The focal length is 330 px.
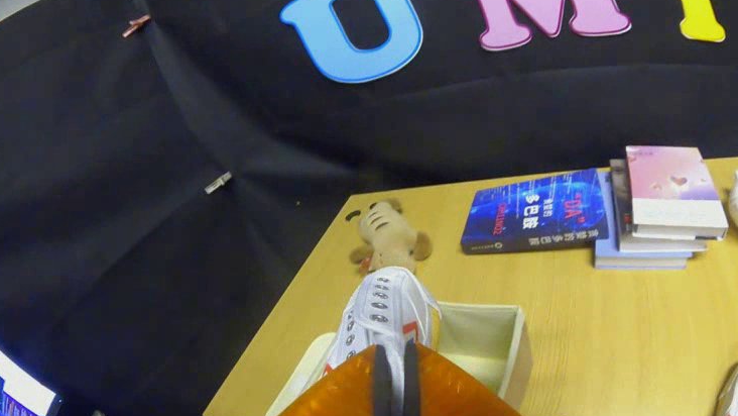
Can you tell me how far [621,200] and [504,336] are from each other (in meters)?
0.364

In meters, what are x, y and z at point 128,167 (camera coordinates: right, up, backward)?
(-0.754, 0.149, -0.825)

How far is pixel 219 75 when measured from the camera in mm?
919

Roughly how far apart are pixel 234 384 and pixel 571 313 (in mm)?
643

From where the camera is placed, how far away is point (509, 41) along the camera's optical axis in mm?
591

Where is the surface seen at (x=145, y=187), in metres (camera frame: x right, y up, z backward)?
(-0.706, 0.078, -0.870)

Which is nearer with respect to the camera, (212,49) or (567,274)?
(567,274)

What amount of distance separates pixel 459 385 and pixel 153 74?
50.25 inches

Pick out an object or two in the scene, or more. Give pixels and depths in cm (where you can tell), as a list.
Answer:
- monitor (3, 385)
- white sneaker (383, 309): 16.4 cm
- wooden table (623, 344): 30.9 cm
- small plush bear (387, 233): 66.4 cm
- blue book (532, 212): 54.2 cm
- open cream storage box (487, 334): 32.4 cm

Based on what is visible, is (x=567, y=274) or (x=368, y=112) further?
(x=368, y=112)

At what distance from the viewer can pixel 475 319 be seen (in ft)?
1.030

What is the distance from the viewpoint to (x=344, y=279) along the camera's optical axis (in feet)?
2.323

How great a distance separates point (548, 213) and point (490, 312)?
31.4cm

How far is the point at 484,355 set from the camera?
361mm

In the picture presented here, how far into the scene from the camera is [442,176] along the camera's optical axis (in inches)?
35.51

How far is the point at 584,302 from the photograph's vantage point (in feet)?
1.320

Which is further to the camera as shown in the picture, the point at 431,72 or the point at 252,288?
the point at 252,288

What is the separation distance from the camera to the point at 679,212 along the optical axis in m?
0.327
